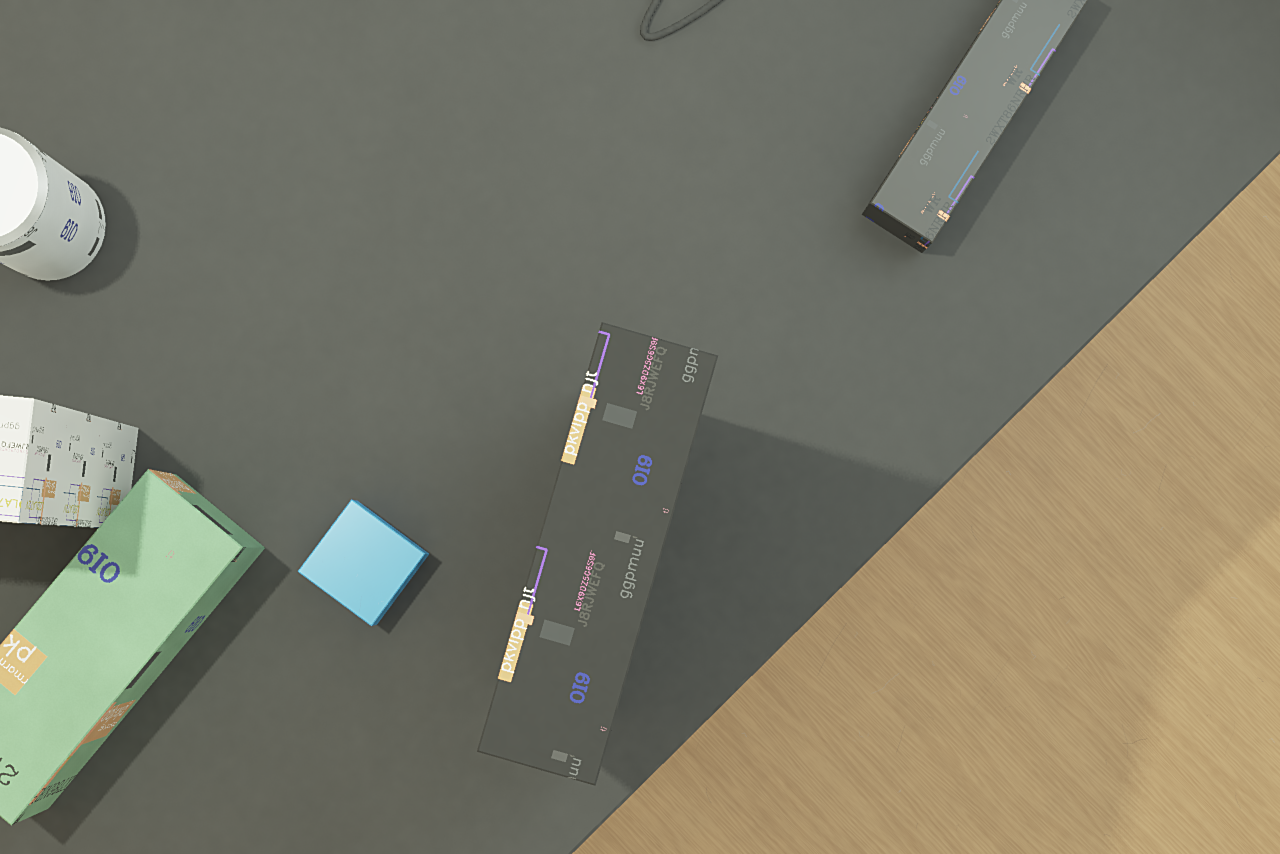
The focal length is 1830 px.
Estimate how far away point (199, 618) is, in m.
1.06
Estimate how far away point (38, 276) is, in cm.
107.2
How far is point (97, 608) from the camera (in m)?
1.01
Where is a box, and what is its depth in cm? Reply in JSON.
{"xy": [109, 633], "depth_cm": 101.0}
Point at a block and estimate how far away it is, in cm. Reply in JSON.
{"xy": [363, 562], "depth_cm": 105.7}
